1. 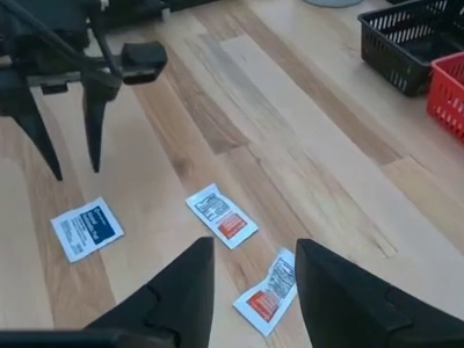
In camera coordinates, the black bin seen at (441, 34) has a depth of 50.2 cm.
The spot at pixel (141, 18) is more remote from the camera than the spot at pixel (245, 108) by 11.6 cm.
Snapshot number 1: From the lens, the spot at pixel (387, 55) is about 41.9 cm away.
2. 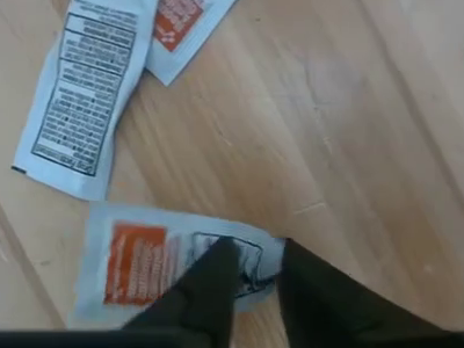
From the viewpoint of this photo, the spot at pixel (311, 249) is 8.6 cm away.
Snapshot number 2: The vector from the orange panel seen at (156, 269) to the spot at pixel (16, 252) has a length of 3.2 cm.
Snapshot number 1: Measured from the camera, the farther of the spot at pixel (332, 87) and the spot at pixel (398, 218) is the spot at pixel (332, 87).
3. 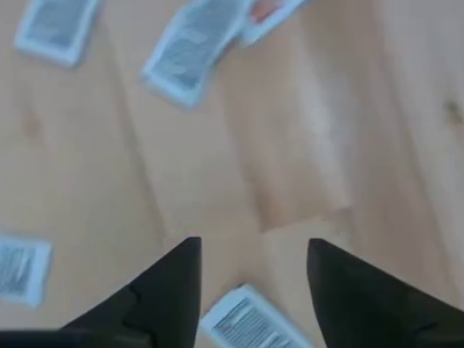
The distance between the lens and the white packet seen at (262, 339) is 17.3 cm.
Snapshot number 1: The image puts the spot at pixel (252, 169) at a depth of 36.2 cm.
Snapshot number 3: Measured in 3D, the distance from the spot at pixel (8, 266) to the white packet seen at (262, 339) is 12.5 cm.
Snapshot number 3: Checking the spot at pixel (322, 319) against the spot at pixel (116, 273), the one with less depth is the spot at pixel (322, 319).
